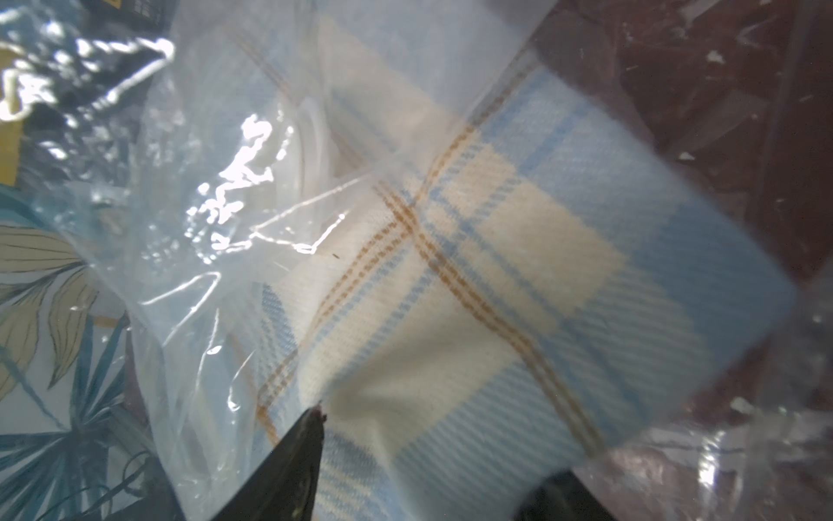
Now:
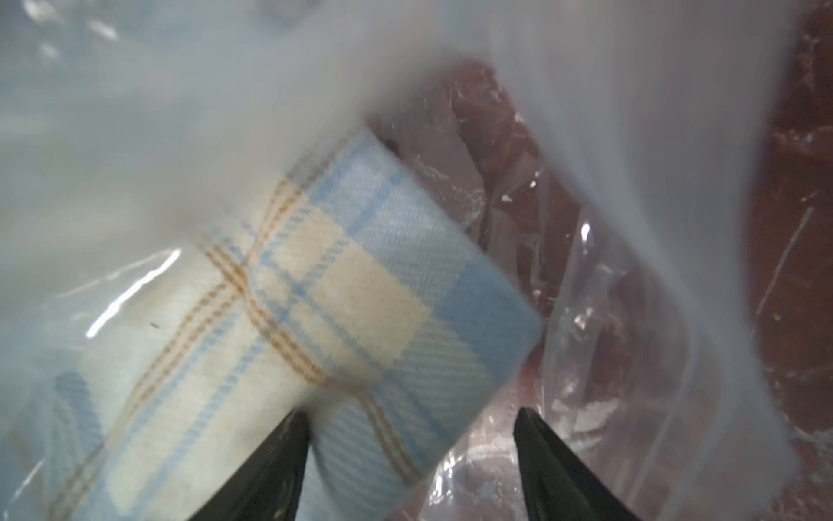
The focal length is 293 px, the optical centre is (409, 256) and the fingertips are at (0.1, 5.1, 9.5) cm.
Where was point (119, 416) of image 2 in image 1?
[308, 330]
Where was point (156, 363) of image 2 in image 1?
[336, 287]
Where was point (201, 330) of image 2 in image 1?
[376, 261]
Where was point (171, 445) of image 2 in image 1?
[346, 358]
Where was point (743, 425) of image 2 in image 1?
out of view
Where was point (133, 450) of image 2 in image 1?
[316, 356]
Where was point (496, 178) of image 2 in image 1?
[673, 133]
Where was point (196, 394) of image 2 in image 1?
[370, 316]
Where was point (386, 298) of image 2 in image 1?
[567, 240]
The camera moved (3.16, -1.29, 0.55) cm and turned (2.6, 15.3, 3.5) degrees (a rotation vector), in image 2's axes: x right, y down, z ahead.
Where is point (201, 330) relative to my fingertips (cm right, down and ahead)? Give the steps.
In image 1: (376, 261)
Lens distortion: small
Without the rotation = (376, 261) rotated by (-2.6, -15.3, -3.5) degrees = (293, 280)
Shift in x = 293 - 201 = 92 px
Pixels from centre = 293 - 409 = -116 px
Depth = (focal length * move right - pixels from centre * move ahead) / shift = (293 * 3.16 - (-116) * 0.55) / 92 = (925.88 - (-63.8)) / 92 = 989.68 / 92 = 10.8 cm
Right of the camera = (x - centre x) * depth / focal length = (201 - 409) * 10.8 / 293 = -7.7 cm
Down from the camera = (y - centre y) * depth / focal length = (330 - 256) * 10.8 / 293 = 2.7 cm
Offset = (right, down, depth) - fingertips = (-7.7, 2.7, 10.8) - (0.1, 5.1, 9.5) = (-7.8, -2.4, 1.3) cm
If I closed now, would that point be between the fingertips? no
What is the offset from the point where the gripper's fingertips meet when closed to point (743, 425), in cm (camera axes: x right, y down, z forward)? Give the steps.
In image 1: out of view, so can't triangulate
Depth ≈ 12.4 cm
Right of the camera ≈ 14.2 cm
Down from the camera ≈ 6.7 cm
Offset = (right, down, depth) - fingertips = (14.2, 6.7, 12.4) - (0.1, 5.1, 9.5) = (14.1, 1.6, 2.9) cm
If I closed now, would that point be between the fingertips? no
